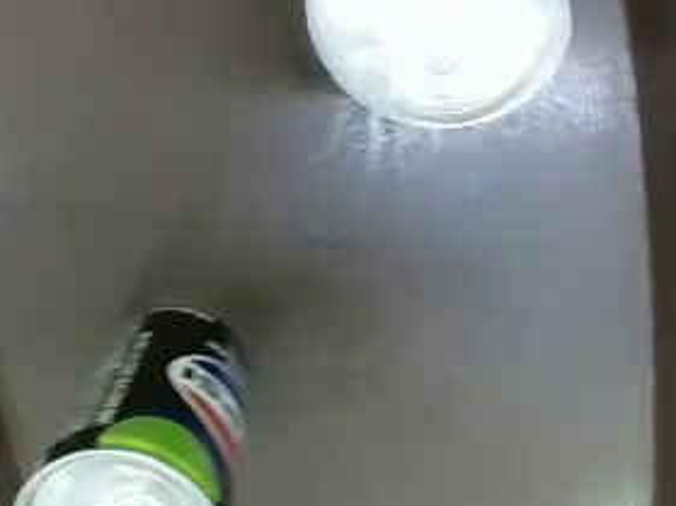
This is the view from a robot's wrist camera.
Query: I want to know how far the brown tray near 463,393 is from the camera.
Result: 32.0 centimeters
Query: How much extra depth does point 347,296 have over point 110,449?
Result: 11.7 centimeters
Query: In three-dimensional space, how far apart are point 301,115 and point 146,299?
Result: 8.4 centimeters
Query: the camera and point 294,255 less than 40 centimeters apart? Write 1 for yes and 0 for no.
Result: 1
